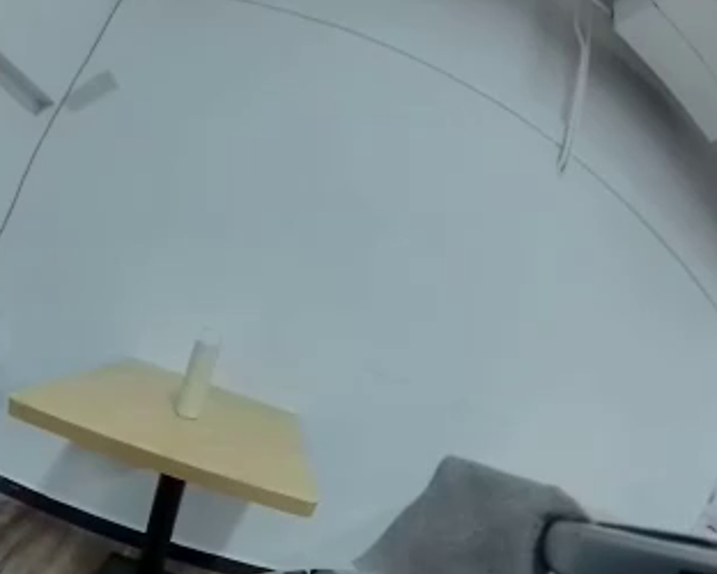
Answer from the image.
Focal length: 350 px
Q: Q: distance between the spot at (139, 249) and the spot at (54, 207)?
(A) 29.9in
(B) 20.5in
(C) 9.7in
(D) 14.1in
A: D
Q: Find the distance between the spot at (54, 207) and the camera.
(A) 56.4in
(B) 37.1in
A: B
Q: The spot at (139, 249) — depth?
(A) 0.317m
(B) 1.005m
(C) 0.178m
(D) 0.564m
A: B
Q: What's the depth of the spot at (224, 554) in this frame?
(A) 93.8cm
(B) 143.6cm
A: A
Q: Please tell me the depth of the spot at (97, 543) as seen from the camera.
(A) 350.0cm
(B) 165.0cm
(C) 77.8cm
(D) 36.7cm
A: C
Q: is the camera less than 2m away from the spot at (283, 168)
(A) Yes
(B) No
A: A
